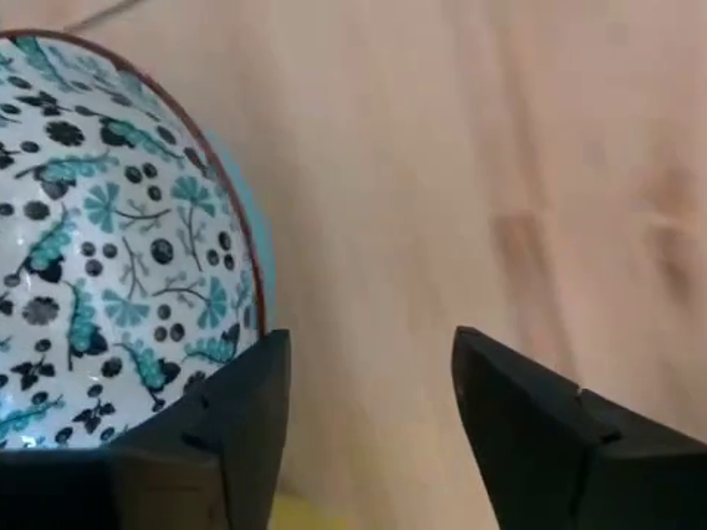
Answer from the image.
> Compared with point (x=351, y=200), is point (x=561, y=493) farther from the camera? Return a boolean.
False
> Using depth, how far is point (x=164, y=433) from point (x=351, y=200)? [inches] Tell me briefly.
5.6 in or so.
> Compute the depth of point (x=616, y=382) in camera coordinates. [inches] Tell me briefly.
Maybe 7.1 in.
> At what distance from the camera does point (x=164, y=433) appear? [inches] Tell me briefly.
Looks like 2.3 in.
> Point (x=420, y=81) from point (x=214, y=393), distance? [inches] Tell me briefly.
Around 5.6 in, point to point.
